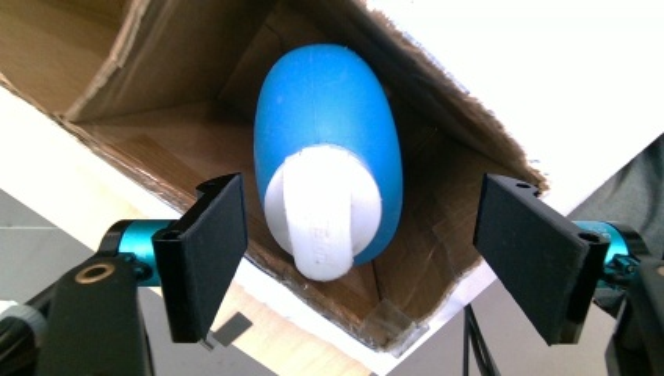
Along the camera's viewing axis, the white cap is 8 cm out.
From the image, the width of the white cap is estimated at 3 cm.
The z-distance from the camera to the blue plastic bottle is 10 cm.
